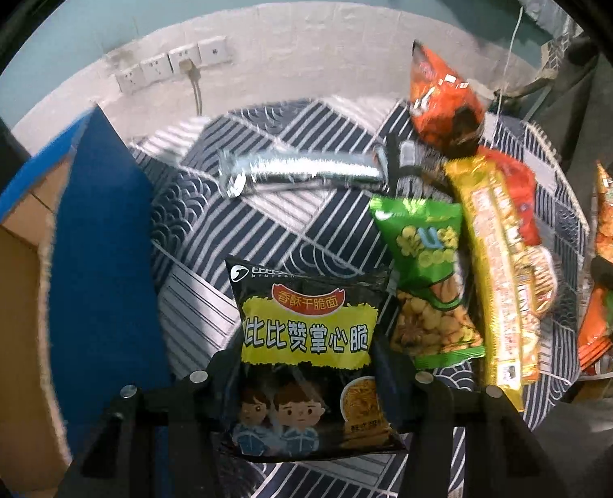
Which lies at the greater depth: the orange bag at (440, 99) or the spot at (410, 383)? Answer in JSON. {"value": "orange bag at (440, 99)"}
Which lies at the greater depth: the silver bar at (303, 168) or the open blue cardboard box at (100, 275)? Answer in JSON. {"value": "silver bar"}
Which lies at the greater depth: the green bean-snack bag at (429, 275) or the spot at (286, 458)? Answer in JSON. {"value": "green bean-snack bag at (429, 275)"}
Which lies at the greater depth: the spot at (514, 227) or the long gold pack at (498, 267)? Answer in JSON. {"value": "spot at (514, 227)"}
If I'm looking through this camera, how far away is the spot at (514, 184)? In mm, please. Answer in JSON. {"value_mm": 208}
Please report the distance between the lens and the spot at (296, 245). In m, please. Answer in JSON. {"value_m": 0.189}
